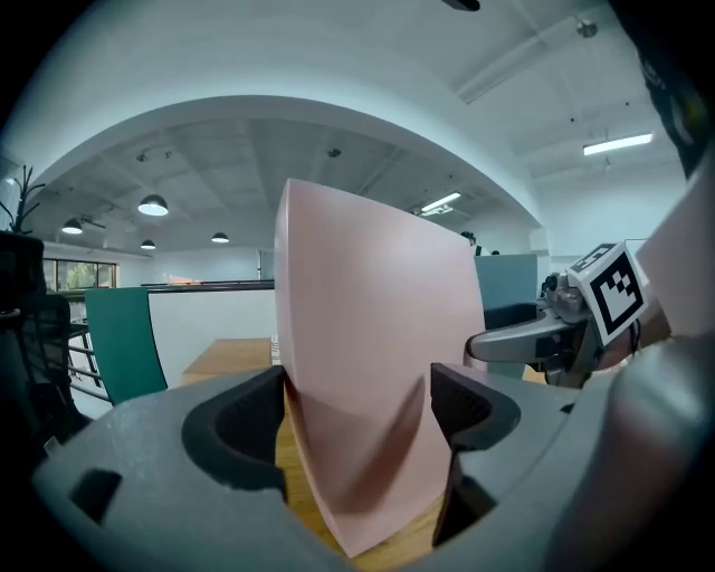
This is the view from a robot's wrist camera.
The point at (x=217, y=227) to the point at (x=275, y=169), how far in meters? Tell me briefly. Somewhere around 3.09 metres.
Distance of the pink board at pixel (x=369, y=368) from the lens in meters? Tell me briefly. The camera is 0.10 metres from the pink board at pixel (x=369, y=368).
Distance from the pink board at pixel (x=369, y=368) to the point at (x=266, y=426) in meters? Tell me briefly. 0.07 metres
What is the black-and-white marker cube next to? The marker cube is next to a grey gripper finger on the right.
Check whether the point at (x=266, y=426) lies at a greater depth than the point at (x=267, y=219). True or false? False.
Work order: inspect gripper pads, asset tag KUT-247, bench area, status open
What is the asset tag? KUT-247
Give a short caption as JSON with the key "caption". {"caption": "A gripper around a flat pink object in an open office"}
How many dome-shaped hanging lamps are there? Four lamps
